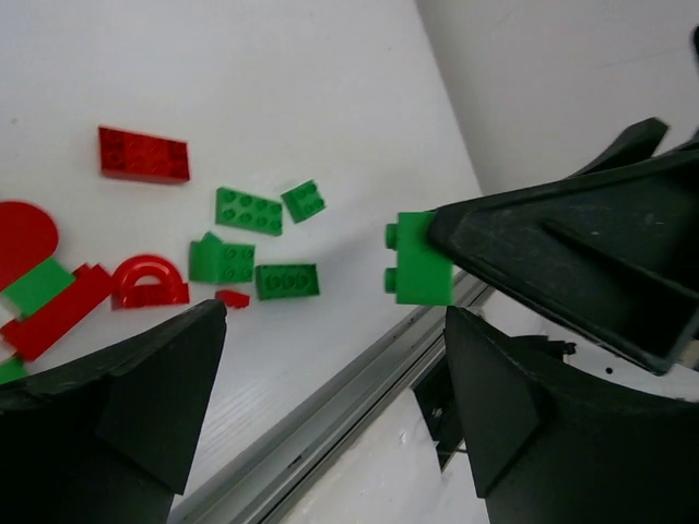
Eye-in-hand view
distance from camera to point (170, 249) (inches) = 13
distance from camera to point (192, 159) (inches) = 14
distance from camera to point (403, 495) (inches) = 18
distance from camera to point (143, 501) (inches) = 4
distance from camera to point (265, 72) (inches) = 17
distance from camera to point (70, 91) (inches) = 12
